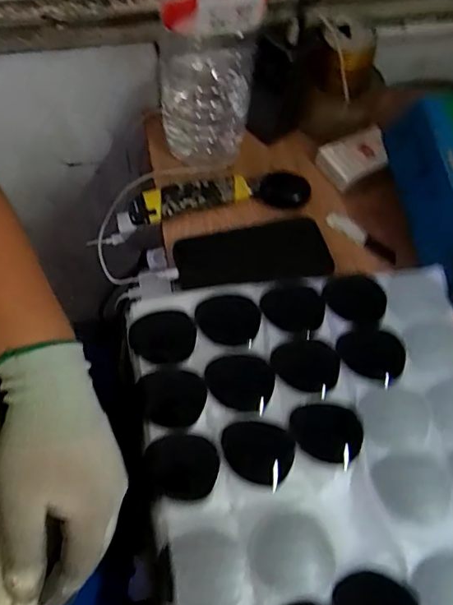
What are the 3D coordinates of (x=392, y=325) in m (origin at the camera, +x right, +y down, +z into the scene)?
(0.136, 0.018, 0.419)

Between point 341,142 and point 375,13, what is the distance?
15.7 cm

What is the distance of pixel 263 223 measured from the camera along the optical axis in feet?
1.855

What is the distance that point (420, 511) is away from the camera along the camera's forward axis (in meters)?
0.359

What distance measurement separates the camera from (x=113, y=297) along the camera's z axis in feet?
2.053

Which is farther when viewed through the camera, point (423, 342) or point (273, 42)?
point (273, 42)

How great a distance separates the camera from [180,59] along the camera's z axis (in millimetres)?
592

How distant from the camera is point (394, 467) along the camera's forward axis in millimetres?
372

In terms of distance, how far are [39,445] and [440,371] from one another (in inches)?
12.07

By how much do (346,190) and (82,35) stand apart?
354 mm

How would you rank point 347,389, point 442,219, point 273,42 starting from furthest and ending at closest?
point 273,42, point 442,219, point 347,389

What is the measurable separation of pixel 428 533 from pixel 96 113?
59.7 centimetres

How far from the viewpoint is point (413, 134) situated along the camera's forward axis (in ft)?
1.657

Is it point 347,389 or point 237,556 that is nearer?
point 237,556

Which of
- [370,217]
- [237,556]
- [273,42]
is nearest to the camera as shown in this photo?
[237,556]

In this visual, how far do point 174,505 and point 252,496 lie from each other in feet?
0.185

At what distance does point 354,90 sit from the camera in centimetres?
59.9

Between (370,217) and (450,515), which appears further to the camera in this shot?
(370,217)

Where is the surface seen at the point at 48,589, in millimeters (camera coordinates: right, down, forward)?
(-110, 178, 296)

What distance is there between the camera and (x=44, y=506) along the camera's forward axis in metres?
0.277

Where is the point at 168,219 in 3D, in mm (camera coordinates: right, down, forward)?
(-68, -96, 554)

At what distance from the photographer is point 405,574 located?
340 mm

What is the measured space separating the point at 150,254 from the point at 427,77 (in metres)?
0.479
